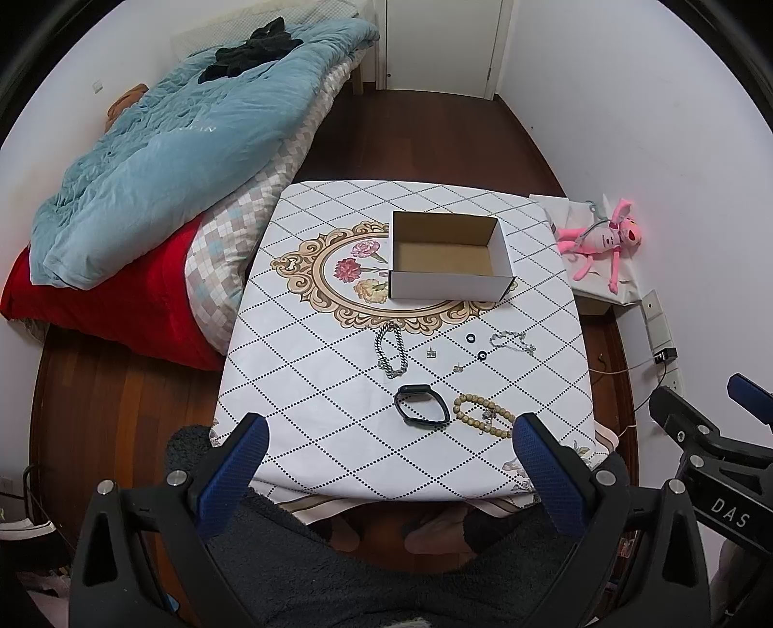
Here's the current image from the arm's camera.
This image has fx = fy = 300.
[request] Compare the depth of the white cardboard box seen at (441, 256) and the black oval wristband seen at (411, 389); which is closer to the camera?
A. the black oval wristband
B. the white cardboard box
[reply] A.
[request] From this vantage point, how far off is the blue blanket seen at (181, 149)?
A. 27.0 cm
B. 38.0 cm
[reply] B.
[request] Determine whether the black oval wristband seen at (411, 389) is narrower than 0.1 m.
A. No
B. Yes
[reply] B.
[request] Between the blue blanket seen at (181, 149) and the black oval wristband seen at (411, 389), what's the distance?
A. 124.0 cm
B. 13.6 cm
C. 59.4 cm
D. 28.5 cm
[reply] C.
